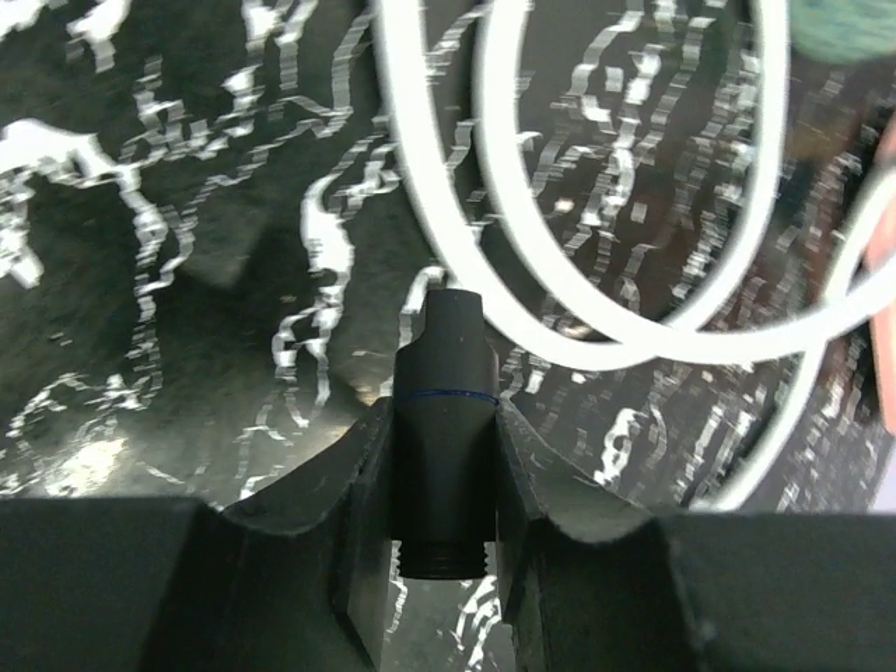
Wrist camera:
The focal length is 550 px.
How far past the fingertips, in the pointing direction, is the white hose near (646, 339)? Approx. 7.7 centimetres
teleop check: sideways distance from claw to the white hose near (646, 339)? 8.9 centimetres to the right
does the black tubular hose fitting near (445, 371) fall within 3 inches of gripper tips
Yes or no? Yes
